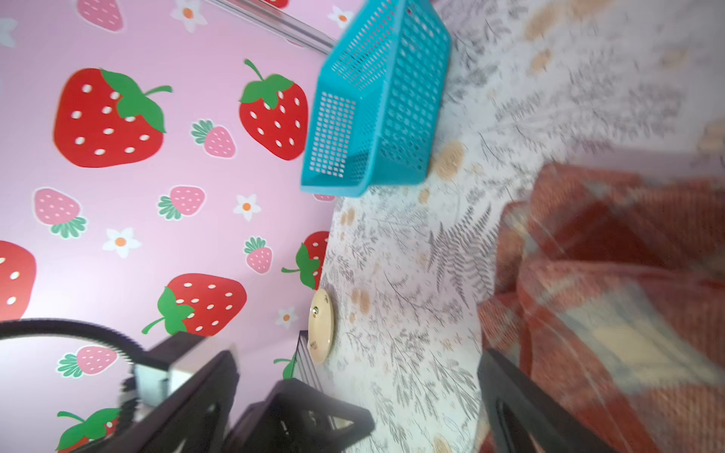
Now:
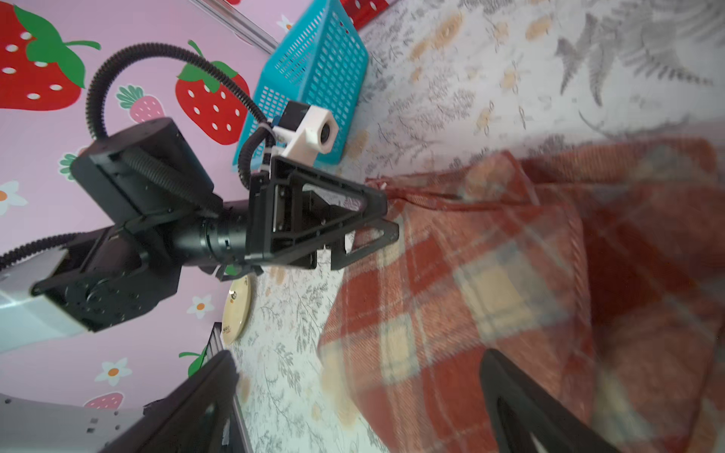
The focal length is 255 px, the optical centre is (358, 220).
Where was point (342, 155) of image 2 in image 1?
[427, 172]
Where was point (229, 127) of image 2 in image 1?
[292, 141]
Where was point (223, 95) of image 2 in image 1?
[283, 109]
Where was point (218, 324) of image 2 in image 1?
[303, 333]
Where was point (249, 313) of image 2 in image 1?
[334, 334]
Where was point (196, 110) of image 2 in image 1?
[260, 130]
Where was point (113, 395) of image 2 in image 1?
hidden
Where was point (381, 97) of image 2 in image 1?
[479, 97]
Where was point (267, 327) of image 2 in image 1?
[356, 357]
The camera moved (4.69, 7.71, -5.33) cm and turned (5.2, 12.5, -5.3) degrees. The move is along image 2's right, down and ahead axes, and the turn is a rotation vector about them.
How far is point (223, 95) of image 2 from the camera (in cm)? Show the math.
In image 1: (283, 109)
Lens distortion: small, but non-square pixels can throw off triangulation
Depth ≈ 65.4 cm
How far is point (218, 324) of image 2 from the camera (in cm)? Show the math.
In image 1: (303, 333)
Lens distortion: small, but non-square pixels can throw off triangulation
Depth ≈ 70.6 cm
